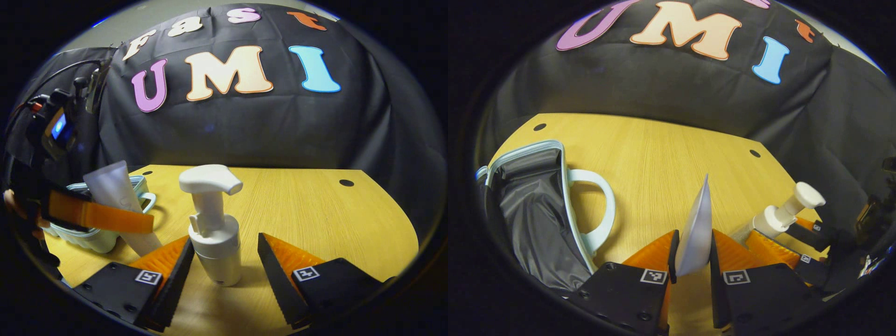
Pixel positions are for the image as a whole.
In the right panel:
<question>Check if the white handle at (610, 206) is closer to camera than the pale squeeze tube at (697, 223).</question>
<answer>no</answer>
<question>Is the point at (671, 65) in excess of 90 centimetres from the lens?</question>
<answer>no</answer>
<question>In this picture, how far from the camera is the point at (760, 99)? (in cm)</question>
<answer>44.7 centimetres</answer>
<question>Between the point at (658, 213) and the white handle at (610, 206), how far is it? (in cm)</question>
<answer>9.2 centimetres</answer>
